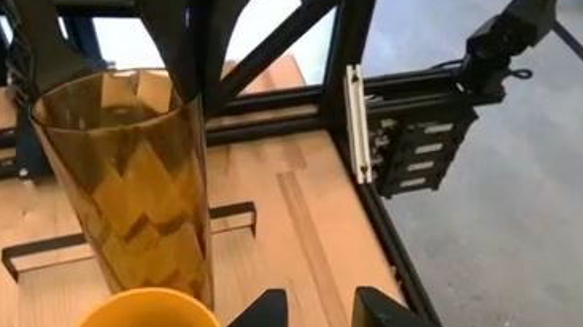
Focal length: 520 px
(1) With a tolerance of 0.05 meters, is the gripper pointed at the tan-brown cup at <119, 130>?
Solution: no
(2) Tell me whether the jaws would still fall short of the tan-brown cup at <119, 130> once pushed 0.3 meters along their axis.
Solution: no
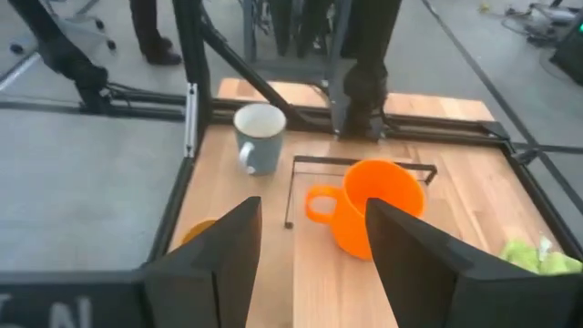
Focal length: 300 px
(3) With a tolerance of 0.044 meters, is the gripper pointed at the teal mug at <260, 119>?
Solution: no
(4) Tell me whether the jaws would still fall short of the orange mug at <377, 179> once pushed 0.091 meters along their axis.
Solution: yes
